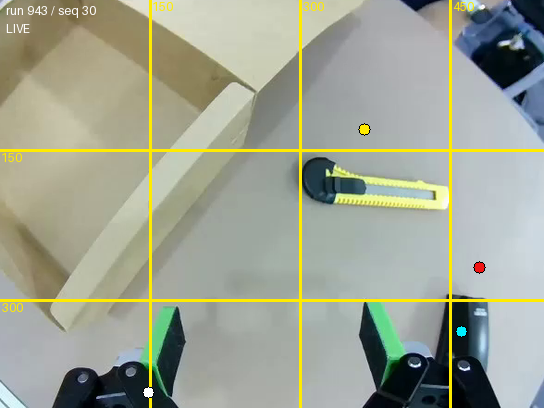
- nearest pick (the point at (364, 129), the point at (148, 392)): the point at (148, 392)
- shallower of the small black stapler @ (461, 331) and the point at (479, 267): the small black stapler @ (461, 331)
